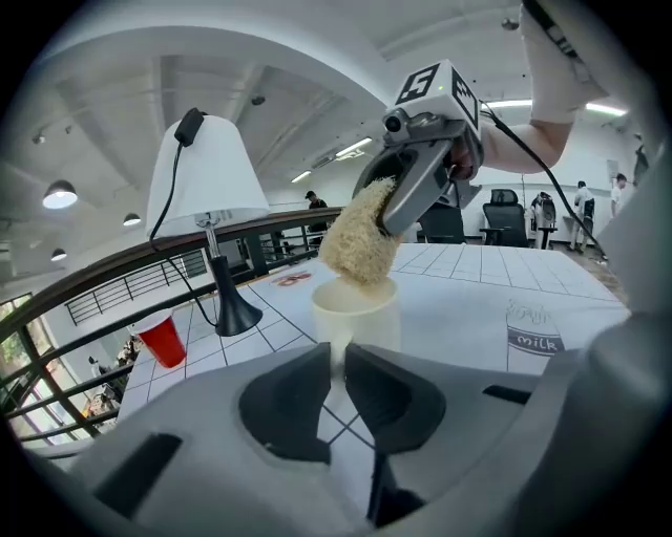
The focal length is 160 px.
(1) Which object lies further away from the lens, the point at (467, 231) or the point at (440, 263)?
Options: the point at (467, 231) | the point at (440, 263)
Solution: the point at (467, 231)
(2) What distance separates the point at (237, 266) from the point at (454, 224)?
Options: 7.2 m | 60.8 m | 14.7 m | 29.9 m
Solution: 7.2 m
(3) How much distance lies between the point at (267, 152) and the point at (440, 263), point to point?
Options: 10.9 m | 21.2 m | 2.9 m | 5.6 m
Solution: 5.6 m
(4) Distance from camera to the point at (254, 154) minus distance to the point at (243, 191): what is it?
Options: 9.2 m | 6.0 m | 3.9 m | 2.5 m
Solution: 3.9 m
(5) Does the point at (267, 152) or the point at (237, 266) sit farther from the camera?
Options: the point at (267, 152) | the point at (237, 266)
Solution: the point at (237, 266)
(6) Say the depth of the point at (454, 224).
Options: 1.9 m | 1.3 m
Solution: 1.3 m
